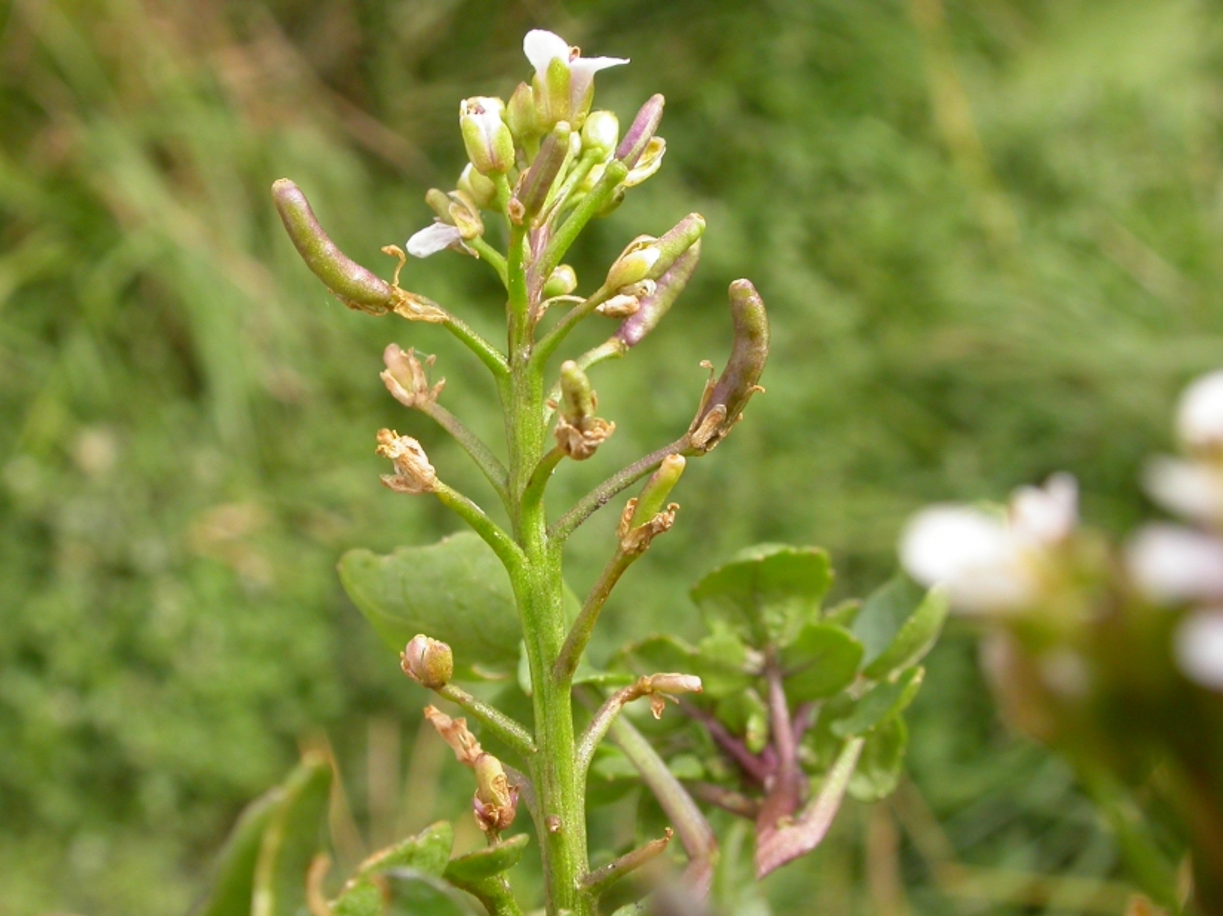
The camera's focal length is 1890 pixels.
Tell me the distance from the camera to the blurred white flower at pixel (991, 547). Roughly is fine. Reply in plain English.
I'd say 0.09 m.
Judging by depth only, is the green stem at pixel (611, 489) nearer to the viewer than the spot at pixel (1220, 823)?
no
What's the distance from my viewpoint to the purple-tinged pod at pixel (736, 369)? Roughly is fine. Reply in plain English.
Approximately 0.14 m.
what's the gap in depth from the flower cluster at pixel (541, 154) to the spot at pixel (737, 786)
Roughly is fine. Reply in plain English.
Around 0.02 m, I think.
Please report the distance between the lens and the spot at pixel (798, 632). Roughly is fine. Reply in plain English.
About 0.15 m.
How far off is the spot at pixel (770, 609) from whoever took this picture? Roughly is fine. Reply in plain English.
Looks like 0.16 m.
